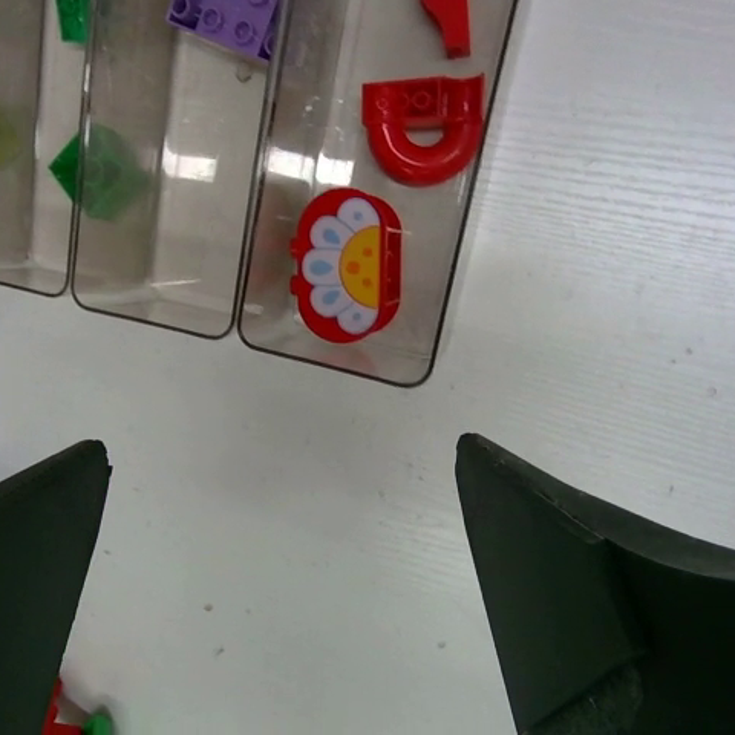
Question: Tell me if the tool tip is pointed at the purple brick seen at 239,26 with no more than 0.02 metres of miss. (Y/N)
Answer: N.

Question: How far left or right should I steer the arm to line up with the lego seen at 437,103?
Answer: 0.060 metres right.

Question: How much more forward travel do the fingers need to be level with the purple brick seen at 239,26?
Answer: 0.195 metres.

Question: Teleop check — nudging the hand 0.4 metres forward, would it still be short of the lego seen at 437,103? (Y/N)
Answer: N.

